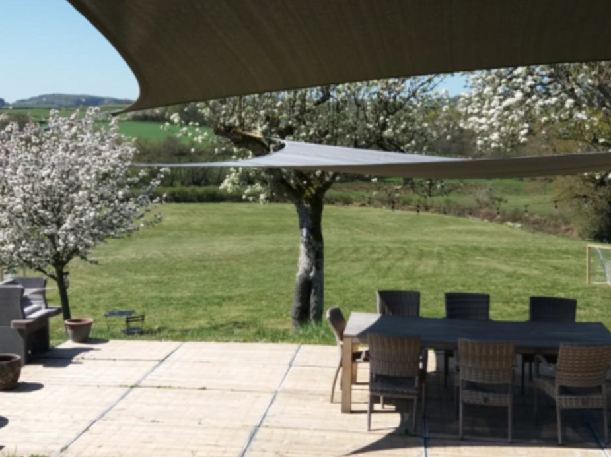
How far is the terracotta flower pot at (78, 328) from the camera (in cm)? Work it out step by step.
Edges: (63, 322), (93, 322)
True size: about 31.3 cm
Size in the image = 93 - 63 = 30 px
Focal length: about 800 px
Distance = focal length * true size / size in the image = 800 * 31.3 / 30 = 834.7 cm
